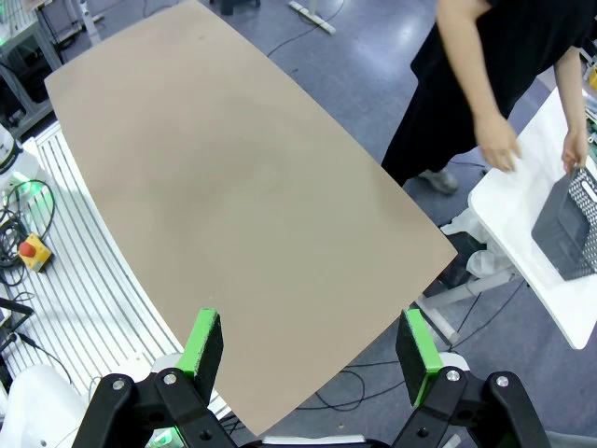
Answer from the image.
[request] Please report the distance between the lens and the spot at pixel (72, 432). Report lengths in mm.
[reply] 311
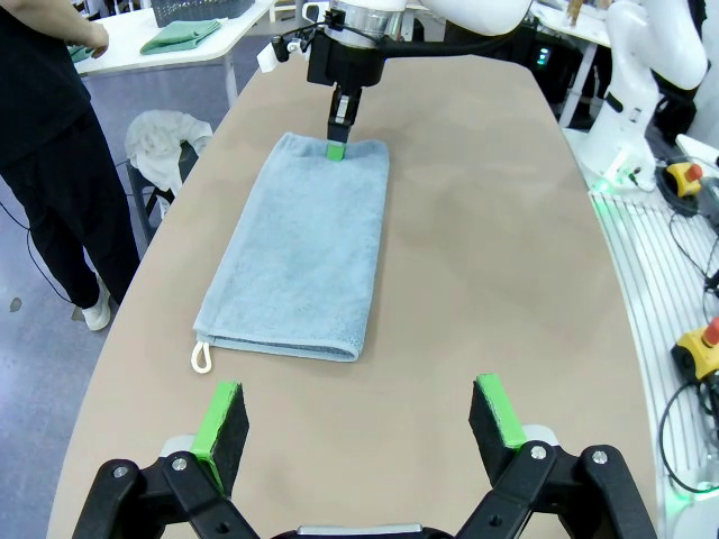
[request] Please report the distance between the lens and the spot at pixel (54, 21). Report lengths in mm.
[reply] 525
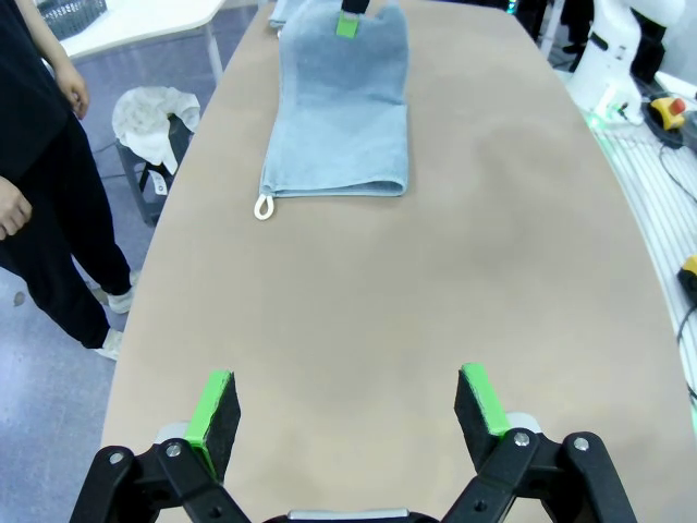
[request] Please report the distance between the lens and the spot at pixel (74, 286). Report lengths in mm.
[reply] 837
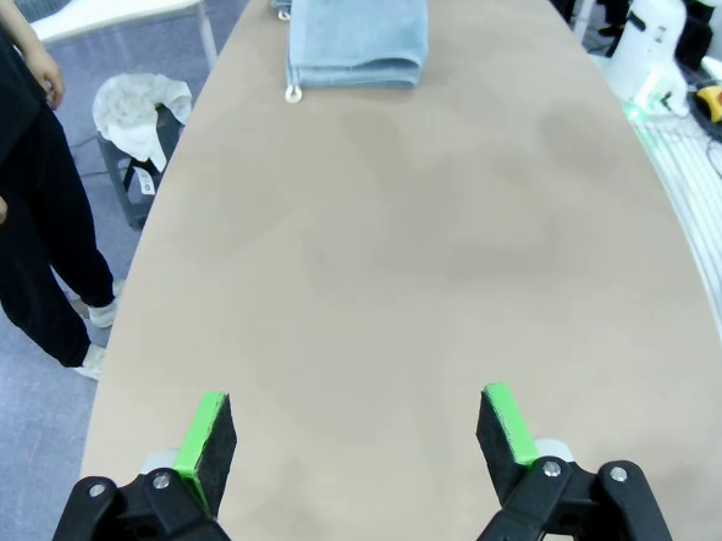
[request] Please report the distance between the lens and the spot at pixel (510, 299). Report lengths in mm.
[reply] 376
